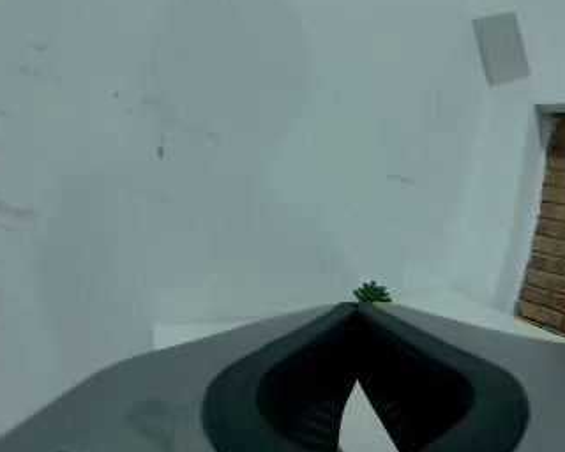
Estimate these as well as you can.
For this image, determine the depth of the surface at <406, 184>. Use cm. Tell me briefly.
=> Around 54.8 cm.
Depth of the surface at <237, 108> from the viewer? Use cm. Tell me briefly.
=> Estimated at 36.8 cm.
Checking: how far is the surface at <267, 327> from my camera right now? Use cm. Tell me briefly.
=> Close to 9.4 cm.
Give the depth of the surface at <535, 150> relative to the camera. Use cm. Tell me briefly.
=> 57.1 cm, roughly.
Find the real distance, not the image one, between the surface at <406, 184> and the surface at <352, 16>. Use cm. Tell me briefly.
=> Estimated: 37.7 cm.
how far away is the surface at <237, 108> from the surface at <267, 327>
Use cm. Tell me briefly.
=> Somewhere around 34.7 cm.
